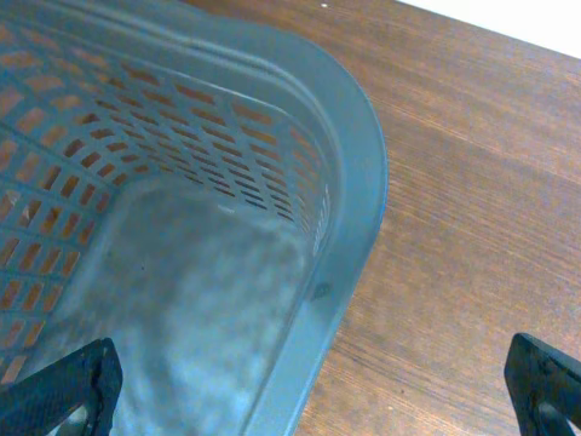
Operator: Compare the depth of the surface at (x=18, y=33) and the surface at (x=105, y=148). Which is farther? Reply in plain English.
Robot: I'd go with the surface at (x=105, y=148).
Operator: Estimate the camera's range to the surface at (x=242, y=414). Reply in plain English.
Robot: Roughly 37.4 cm from the viewpoint.
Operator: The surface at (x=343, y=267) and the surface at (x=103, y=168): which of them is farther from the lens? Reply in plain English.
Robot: The surface at (x=103, y=168) lies farther out.
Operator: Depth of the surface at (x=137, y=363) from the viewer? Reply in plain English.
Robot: 40.3 cm or so.
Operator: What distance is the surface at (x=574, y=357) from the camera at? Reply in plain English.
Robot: Looks like 36.9 cm.
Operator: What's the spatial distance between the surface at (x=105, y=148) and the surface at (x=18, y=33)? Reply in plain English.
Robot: Looks like 15.3 cm.
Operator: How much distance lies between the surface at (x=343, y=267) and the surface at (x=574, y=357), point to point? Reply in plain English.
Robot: I'd say 37.1 cm.
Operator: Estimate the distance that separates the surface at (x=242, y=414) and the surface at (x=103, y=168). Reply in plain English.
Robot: Close to 28.1 cm.
